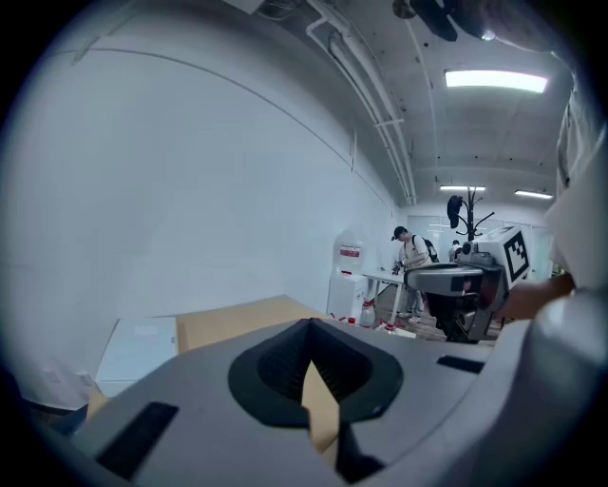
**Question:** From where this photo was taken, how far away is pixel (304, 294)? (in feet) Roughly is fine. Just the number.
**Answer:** 4

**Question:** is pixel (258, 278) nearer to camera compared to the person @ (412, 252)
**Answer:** Yes

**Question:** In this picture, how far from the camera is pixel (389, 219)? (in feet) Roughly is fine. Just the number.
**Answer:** 11

